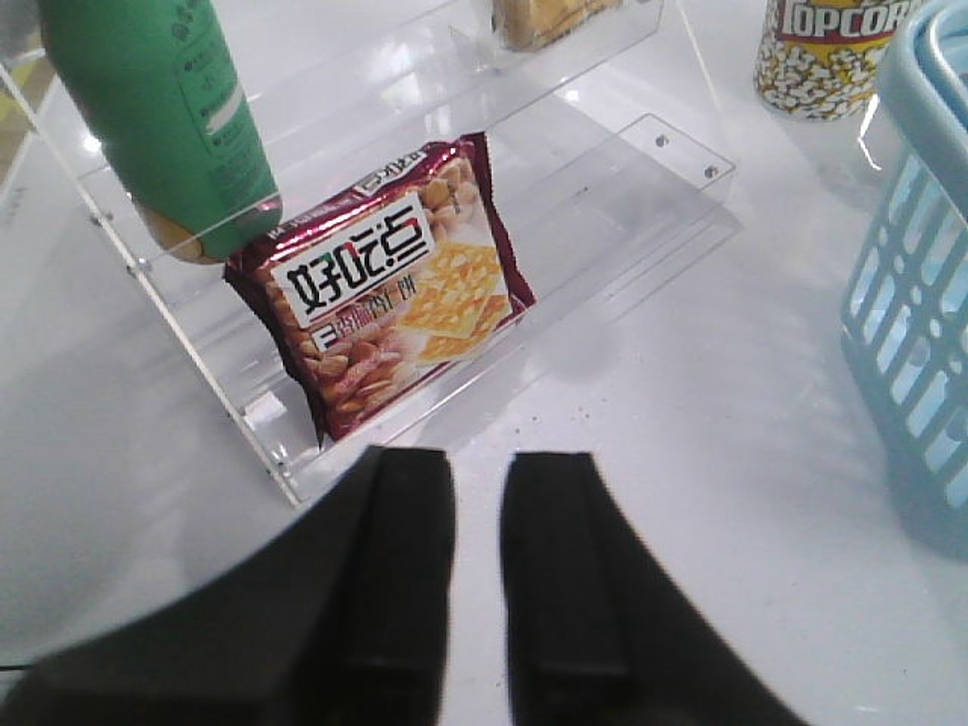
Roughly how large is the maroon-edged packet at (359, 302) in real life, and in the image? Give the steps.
Real span ≈ 13.5 cm
Endpoints: (280, 348), (501, 221)
Span in pixels = √((501 − 280)² + (348 − 221)²) = 255 px
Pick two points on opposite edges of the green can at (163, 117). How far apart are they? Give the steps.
Real span ≈ 6.1 cm
Endpoints: (101, 140), (243, 89)
Span in pixels = √((243 − 101)² + (140 − 89)²) = 151 px
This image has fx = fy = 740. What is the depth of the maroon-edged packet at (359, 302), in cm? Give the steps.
Depth = focal length × real span ÷ span in pixels = 740 × 13.5 ÷ 255 = 39.2 cm
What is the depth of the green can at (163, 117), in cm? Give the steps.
Depth = focal length × real span ÷ span in pixels = 740 × 6.1 ÷ 151 = 29.9 cm
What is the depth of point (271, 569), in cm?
8.2
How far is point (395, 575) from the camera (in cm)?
8.4
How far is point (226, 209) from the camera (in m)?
0.342
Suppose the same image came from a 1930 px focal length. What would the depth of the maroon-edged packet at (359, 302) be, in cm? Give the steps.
Depth = focal length × real span ÷ span in pixels = 1930 × 13.5 ÷ 255 = 102.2 cm
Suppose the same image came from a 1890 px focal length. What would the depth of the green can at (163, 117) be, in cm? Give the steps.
Depth = focal length × real span ÷ span in pixels = 1890 × 6.1 ÷ 151 = 76.4 cm
